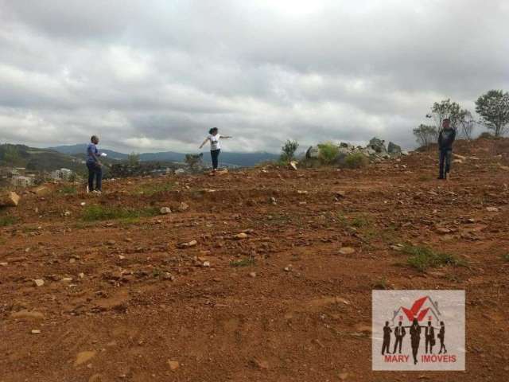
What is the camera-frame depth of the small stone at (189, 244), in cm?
504.3
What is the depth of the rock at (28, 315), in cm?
353.9
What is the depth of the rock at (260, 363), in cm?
279.7
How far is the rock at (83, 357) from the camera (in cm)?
293.9
